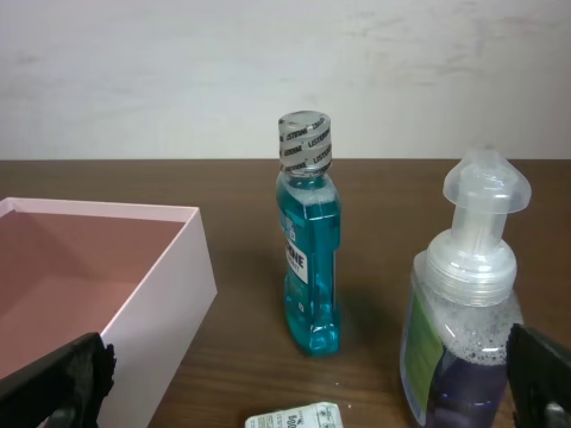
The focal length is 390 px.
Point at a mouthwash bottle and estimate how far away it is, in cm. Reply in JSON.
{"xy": [307, 192], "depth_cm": 23.1}
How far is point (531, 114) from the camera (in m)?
0.550
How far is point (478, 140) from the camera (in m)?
0.581
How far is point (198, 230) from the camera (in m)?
0.319
